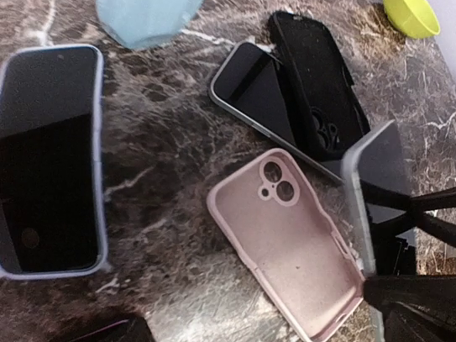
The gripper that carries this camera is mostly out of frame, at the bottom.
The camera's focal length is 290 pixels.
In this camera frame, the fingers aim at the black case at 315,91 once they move up.
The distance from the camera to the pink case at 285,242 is 22 cm.
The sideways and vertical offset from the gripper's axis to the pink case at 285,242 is 2 cm to the right and 4 cm down.
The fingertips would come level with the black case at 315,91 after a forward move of 19 cm.
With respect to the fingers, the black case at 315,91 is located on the right.
